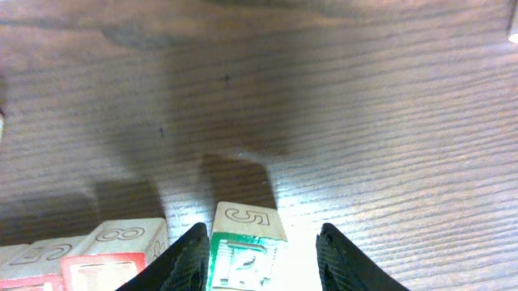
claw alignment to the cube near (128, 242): Left 5.2 cm / down 0.8 cm.
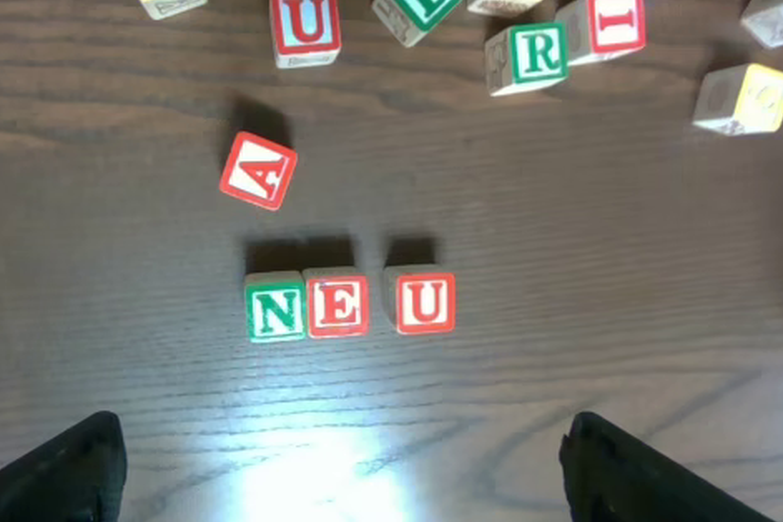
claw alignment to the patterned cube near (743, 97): Right 21.6 cm / up 2.2 cm.
